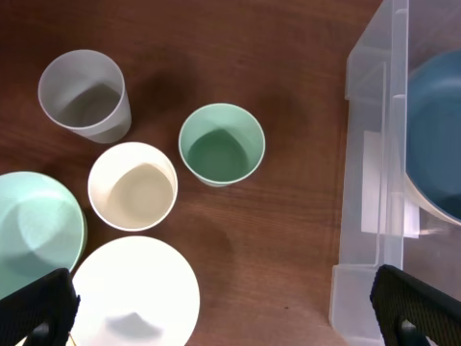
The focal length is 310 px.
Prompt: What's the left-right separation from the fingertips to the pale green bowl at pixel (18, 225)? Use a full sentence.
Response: The left/right gap between the gripper fingers and the pale green bowl at pixel (18, 225) measures 22.3 cm left.

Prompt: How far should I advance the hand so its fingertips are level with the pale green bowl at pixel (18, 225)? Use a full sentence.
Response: Looking down the gripper's axis, the fingertips are behind the pale green bowl at pixel (18, 225) by 20.0 cm.

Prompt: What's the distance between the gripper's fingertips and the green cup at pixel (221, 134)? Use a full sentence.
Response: The straight-line distance between the gripper tips and the green cup at pixel (221, 134) is 27.0 cm.

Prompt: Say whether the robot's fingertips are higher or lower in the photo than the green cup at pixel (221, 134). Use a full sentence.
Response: The robot's fingertips are lower in the photo.

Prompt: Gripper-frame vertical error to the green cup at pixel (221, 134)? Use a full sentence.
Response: The TCP, moving up or down in the gripper frame to center on the green cup at pixel (221, 134), needs to go 4.3 cm down.

